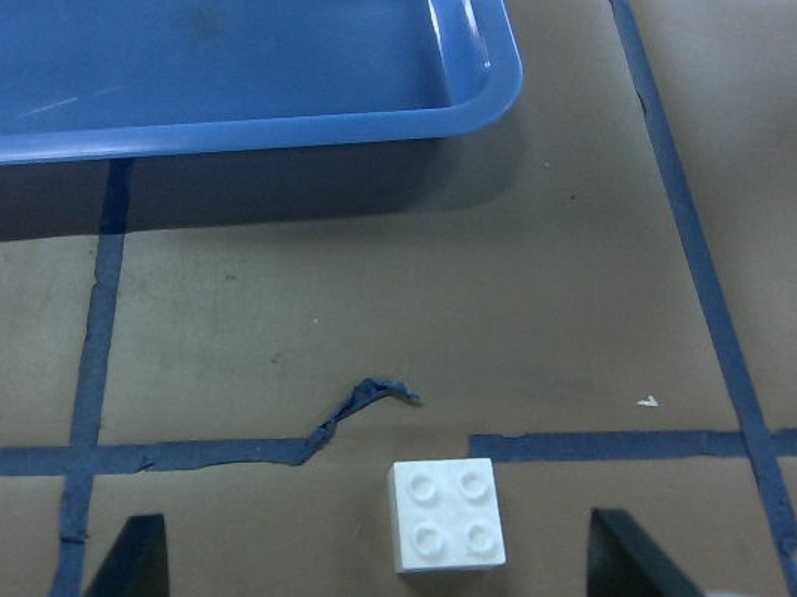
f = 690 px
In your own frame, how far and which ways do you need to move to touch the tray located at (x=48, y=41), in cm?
Left 14.4 cm / up 15.2 cm / forward 18.9 cm.
